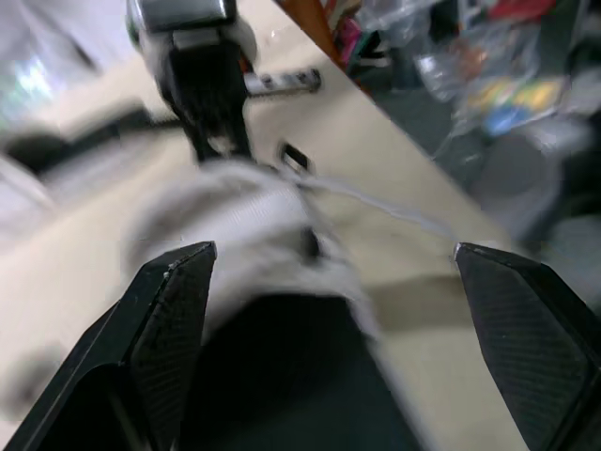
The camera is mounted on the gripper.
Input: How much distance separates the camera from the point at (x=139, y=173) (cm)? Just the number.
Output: 31.9
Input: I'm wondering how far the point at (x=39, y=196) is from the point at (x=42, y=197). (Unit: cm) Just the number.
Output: 0.2
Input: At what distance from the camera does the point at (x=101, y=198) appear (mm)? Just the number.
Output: 321
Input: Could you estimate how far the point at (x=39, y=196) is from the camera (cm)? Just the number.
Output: 29.9
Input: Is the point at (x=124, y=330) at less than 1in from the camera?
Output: no
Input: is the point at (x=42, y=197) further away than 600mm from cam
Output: no
